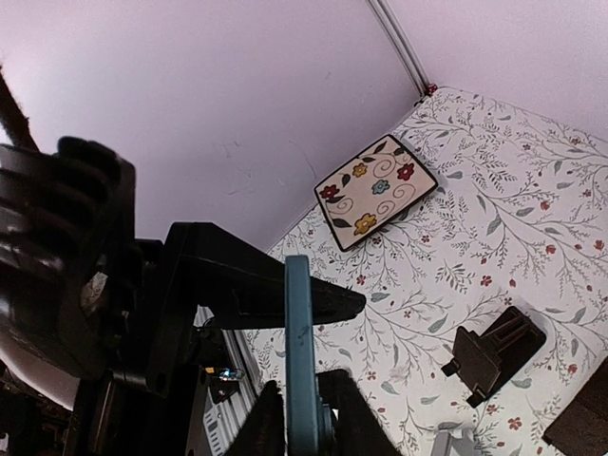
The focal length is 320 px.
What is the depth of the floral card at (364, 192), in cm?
62.5
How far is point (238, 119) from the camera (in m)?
0.627
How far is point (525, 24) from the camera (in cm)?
34.5
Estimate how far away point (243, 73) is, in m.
0.581
